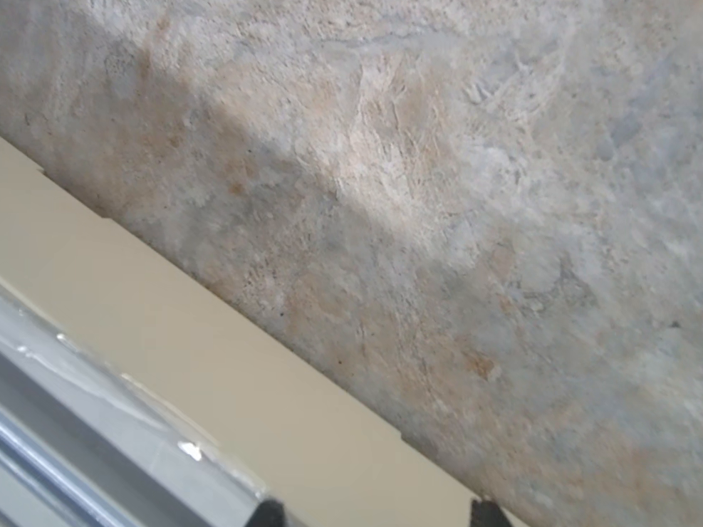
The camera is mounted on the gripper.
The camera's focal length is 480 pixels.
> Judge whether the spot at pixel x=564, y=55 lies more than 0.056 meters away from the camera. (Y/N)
Y
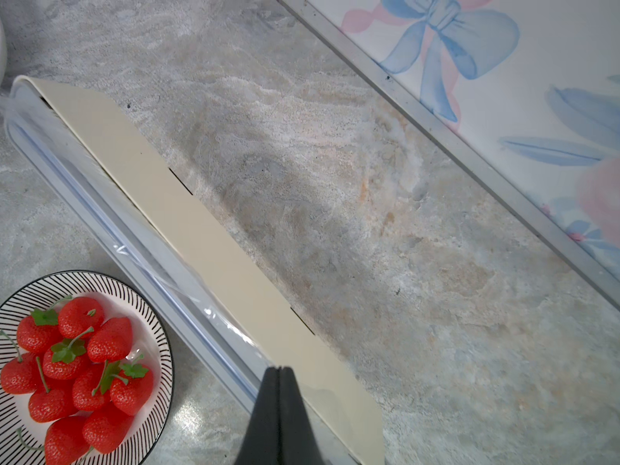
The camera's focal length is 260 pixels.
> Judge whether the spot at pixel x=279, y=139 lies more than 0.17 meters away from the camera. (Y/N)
Y
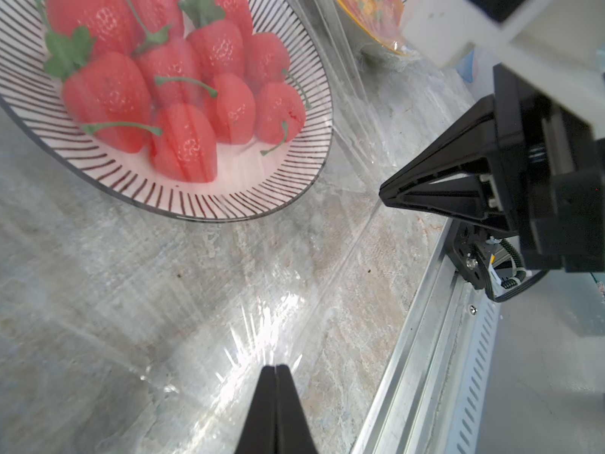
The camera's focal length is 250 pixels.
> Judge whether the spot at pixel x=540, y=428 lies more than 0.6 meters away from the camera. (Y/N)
N
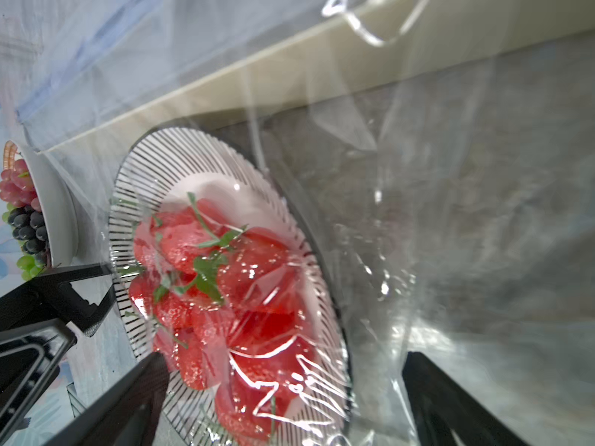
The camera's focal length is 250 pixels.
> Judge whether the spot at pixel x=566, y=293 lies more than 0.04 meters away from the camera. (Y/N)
Y
